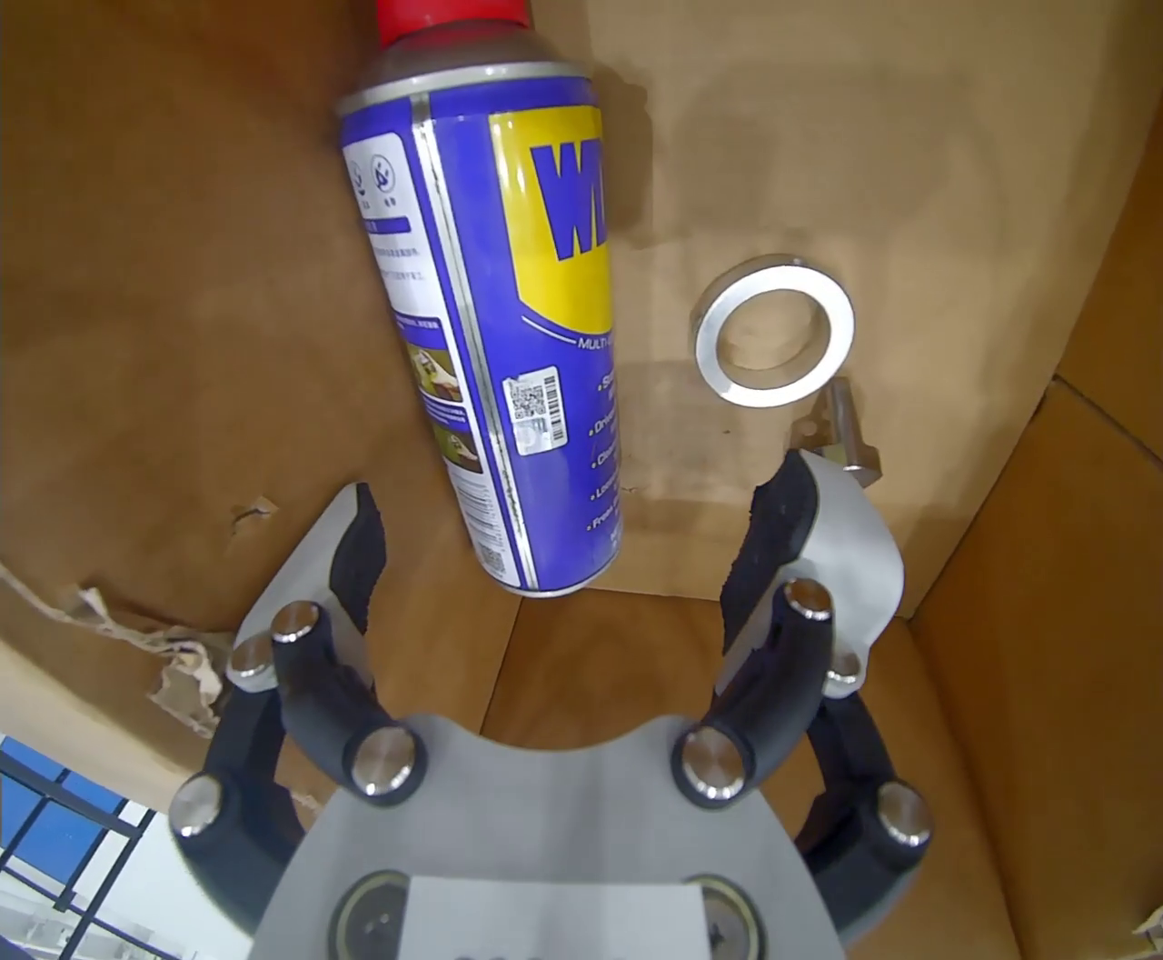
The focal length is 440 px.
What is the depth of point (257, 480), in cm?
9.4
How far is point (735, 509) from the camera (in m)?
0.20
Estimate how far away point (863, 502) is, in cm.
8.6
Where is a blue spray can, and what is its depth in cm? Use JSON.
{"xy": [482, 317], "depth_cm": 10.5}
